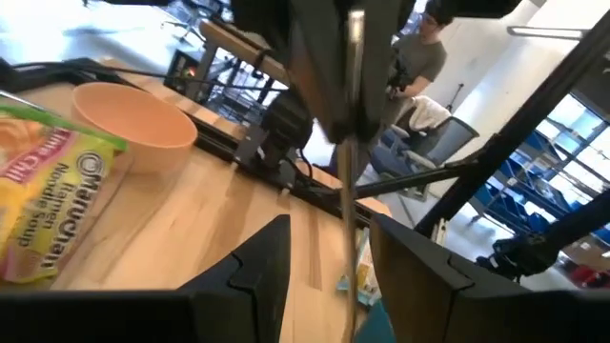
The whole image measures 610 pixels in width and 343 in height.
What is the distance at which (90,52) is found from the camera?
250.6 centimetres

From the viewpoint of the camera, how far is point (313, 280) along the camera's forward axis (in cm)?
43.7

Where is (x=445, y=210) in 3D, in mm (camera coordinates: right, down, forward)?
(278, 71, 617)

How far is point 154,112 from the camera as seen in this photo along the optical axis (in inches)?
18.11

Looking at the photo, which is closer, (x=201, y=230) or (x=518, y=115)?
(x=201, y=230)

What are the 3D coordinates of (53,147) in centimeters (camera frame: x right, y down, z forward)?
(-21.0, -2.3, 25.3)

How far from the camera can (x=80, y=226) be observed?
0.253 metres

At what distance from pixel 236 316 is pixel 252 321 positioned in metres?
0.010

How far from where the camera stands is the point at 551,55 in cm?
349.8

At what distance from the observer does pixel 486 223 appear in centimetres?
414.9

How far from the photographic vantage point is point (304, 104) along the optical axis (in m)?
0.518

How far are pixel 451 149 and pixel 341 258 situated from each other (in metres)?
2.377

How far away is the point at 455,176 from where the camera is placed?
581 mm

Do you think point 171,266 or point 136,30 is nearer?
point 171,266

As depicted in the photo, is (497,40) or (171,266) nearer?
(171,266)

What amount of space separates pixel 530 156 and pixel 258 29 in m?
4.775

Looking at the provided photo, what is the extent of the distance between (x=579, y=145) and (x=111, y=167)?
4968 mm
